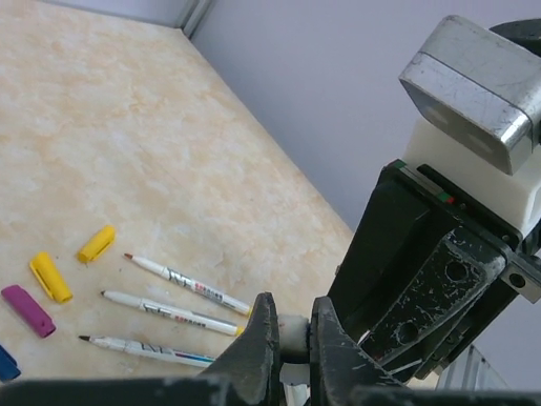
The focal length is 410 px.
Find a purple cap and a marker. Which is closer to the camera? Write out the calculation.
Purple cap: at (19, 299), depth ≈ 27.8 cm
Marker: at (166, 272), depth ≈ 37.6 cm
Compare the depths: 27.8 < 37.6
Closer to the camera: purple cap
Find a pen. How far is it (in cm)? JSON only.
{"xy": [136, 347], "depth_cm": 31.5}
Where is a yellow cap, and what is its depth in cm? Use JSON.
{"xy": [42, 265], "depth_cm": 30.3}
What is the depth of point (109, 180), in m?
0.41
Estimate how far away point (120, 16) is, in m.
0.63
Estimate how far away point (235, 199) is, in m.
0.52
